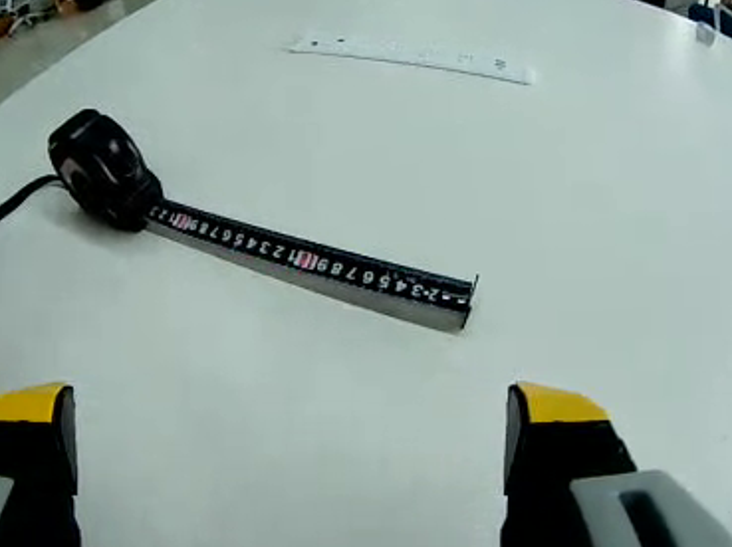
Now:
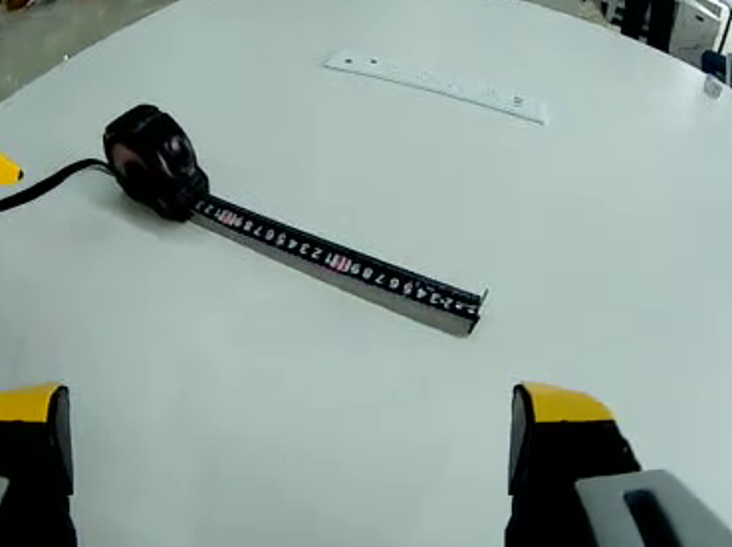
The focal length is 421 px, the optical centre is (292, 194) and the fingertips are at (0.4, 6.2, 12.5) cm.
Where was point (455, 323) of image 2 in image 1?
[443, 317]
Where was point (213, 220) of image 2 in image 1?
[167, 226]
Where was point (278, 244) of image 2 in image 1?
[236, 245]
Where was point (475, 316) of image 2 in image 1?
[466, 307]
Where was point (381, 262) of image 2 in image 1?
[351, 254]
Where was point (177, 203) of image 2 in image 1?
[127, 211]
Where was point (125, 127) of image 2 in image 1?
[66, 135]
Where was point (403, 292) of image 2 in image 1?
[380, 286]
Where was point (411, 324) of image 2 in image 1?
[394, 321]
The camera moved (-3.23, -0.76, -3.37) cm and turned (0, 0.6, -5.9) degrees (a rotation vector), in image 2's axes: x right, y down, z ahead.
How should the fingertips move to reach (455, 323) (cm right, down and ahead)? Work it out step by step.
Match in image 1: (443, 317)
Lens distortion: too large to triangulate
Depth ≈ 25.3 cm
Right of the camera ≈ 10.7 cm
Down from the camera ≈ 8.5 cm
Offset = (right, down, depth) - fingertips = (10.7, 8.5, 25.3) - (0.4, 6.2, 12.5) = (10.3, 2.3, 12.8) cm
Between the fingers? no
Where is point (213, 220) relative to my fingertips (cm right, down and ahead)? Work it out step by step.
Match in image 1: (167, 226)
Lens distortion: small
With the camera's turn undone = (167, 226) rotated by (0, -0.6, 5.9) degrees = (160, 213)
Parallax in x = 160 - 213 = -53 px
Pixels from centre = 160 - 292 = -132 px
Depth = (focal length × move right - pixels from centre × move ahead) / parallax = (421 × (-3.23) - (-132) × (-3.37)) / (-53) = (-1359.83 - 444.84) / (-53) = -1804.67 / (-53) = 34.1 cm
Right of the camera = (x - centre x) × depth / focal length = (213 - 292) × 34.1 / 421 = -6.4 cm
Down from the camera = (y - centre y) × depth / focal length = (220 - 194) × 34.1 / 421 = 2.1 cm
Offset = (right, down, depth) - fingertips = (-6.4, 2.1, 34.1) - (0.4, 6.2, 12.5) = (-6.8, -4.1, 21.6) cm
Between the fingers? no
